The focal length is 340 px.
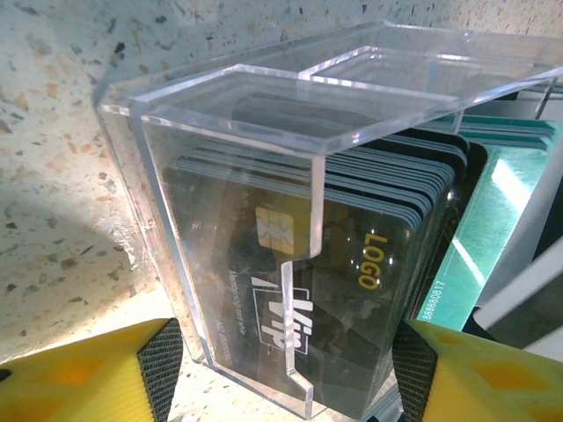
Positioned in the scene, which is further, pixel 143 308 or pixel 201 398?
pixel 201 398

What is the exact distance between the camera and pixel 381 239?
0.063 meters

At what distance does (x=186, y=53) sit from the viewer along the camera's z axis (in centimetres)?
7.7

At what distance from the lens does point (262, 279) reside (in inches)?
3.21

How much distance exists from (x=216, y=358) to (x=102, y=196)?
0.074 meters

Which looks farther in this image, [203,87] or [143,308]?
[143,308]

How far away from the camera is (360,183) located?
0.065 m

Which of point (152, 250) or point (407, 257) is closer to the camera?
point (407, 257)

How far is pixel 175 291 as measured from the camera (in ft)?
0.357

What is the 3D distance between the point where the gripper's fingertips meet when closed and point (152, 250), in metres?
0.044

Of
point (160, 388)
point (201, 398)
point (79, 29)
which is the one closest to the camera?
point (79, 29)

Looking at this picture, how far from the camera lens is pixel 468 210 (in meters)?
0.086

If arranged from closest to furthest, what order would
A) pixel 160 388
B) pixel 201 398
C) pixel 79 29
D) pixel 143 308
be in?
pixel 79 29, pixel 160 388, pixel 143 308, pixel 201 398

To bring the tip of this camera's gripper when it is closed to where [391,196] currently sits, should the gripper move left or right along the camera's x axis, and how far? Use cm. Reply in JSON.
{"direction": "right", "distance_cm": 1.9}

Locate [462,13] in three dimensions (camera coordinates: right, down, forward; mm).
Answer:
(79, -86, 149)

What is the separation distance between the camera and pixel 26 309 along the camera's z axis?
3.13 inches

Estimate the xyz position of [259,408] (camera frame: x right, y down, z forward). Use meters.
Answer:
(-0.013, 0.115, 0.198)

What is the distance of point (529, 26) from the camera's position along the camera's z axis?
0.208 meters

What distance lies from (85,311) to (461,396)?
90 millimetres

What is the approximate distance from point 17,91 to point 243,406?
17.8cm

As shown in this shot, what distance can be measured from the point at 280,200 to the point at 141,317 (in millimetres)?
68

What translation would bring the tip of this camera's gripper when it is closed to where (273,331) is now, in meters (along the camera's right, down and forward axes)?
(-0.003, -0.002, -0.002)

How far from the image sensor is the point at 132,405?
0.224 ft

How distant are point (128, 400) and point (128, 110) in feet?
0.196

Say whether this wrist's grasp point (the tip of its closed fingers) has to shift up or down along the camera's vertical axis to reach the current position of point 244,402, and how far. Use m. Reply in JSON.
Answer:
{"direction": "down", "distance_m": 0.068}

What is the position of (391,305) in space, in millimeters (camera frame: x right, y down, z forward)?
(23, 20, 73)

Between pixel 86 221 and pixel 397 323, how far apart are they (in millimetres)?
77
